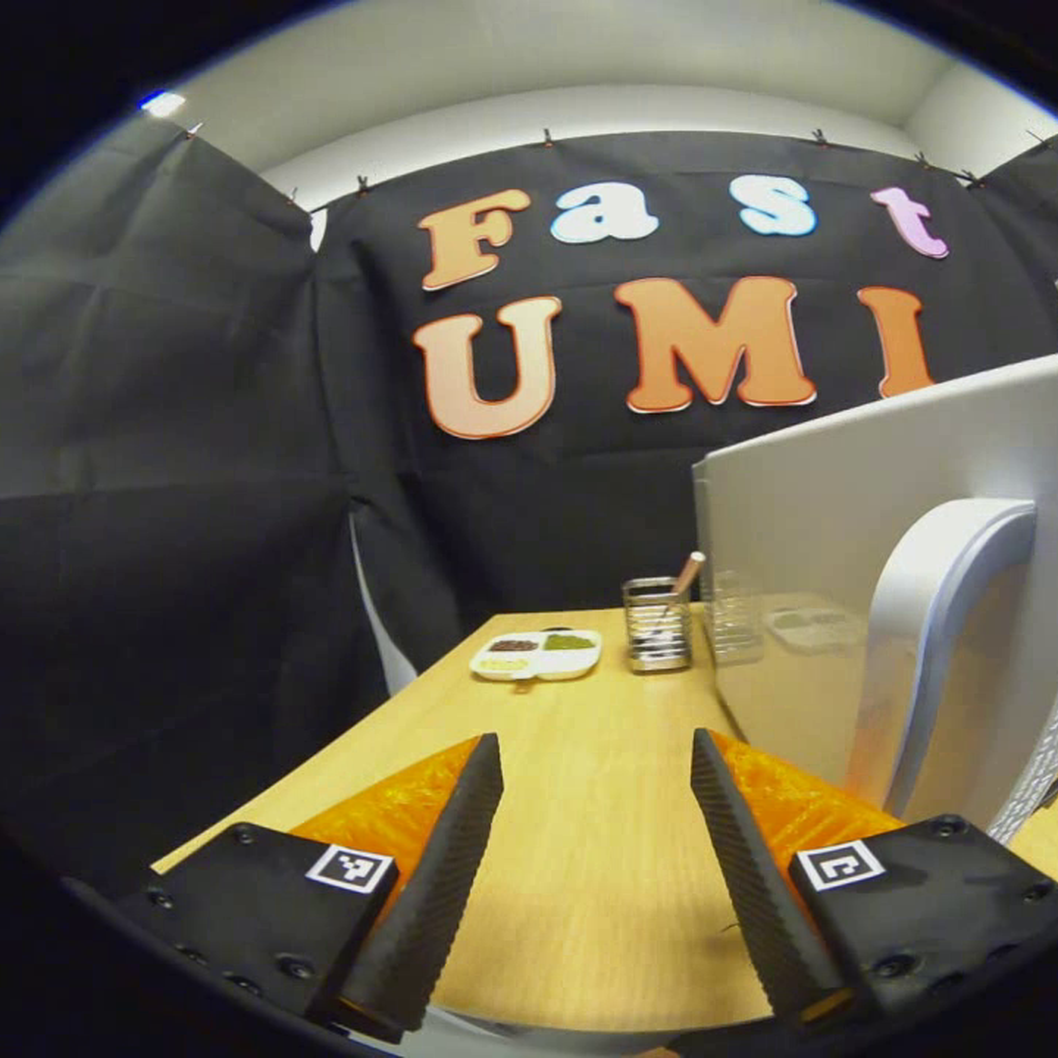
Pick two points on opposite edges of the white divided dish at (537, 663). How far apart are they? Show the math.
Real size ≈ 17.8 cm
Opposite edges: (473, 657), (599, 653)
Size in the image = √((599 − 473)² + (657 − 653)²) = 126 px
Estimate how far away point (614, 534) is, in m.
0.98
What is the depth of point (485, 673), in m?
0.57
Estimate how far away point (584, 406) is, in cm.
93.5
